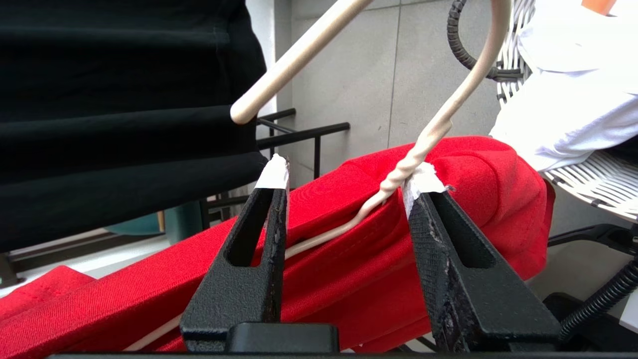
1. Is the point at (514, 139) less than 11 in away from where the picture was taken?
No
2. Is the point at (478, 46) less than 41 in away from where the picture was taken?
Yes
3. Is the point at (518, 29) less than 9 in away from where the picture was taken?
No
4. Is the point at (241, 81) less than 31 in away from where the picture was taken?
Yes
